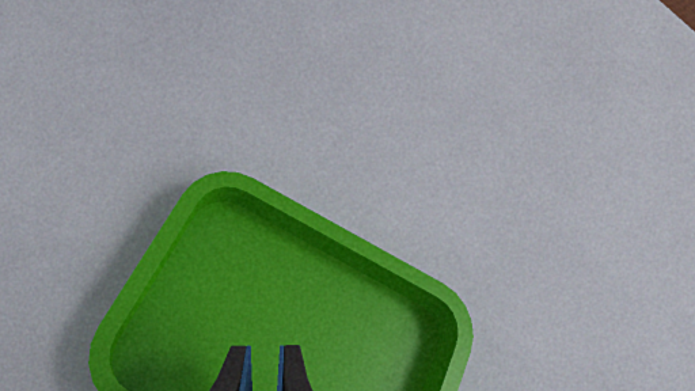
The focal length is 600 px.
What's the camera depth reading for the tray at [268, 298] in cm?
21.9
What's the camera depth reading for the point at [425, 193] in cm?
25.9
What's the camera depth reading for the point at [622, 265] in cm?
27.7
